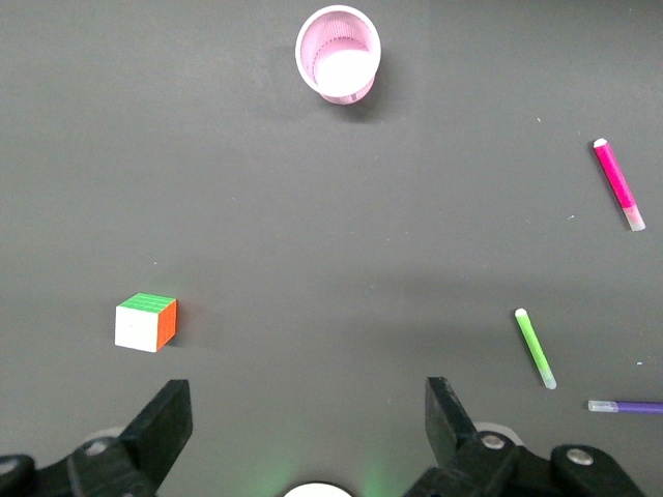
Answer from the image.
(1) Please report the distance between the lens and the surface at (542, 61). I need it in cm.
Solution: approx. 49.2 cm
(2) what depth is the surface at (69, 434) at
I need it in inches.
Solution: approx. 26.3 in
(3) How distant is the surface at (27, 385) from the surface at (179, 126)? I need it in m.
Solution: approx. 0.499 m
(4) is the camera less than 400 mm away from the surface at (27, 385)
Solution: no
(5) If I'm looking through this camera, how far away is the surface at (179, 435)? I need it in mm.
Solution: approx. 142 mm
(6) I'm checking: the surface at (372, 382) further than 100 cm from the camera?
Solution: no
